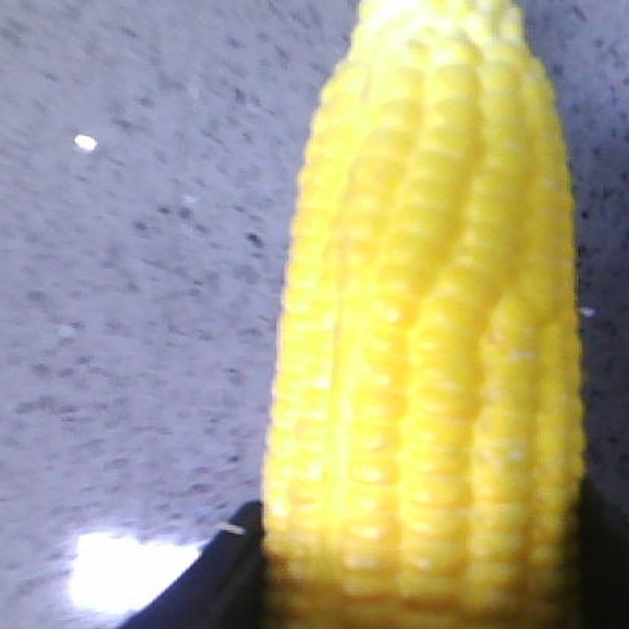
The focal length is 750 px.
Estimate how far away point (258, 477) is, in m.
0.17
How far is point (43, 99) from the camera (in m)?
0.18
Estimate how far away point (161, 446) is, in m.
0.17
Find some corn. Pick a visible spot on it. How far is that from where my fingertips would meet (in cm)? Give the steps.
Where the fingertips would meet: at (428, 555), depth ≈ 11.7 cm
Corn: at (425, 457), depth ≈ 9.3 cm
Ahead = object depth - fingertip depth = 9.3 - 11.7 = -2.4 cm
Right of the fingertips ≈ -0.1 cm
Down from the fingertips ≈ -1.8 cm
Straight-line distance = √(ahead² + right² + down²) = √((-2.4)² + (-0.1)² + (-1.8)²) = 3.0 cm
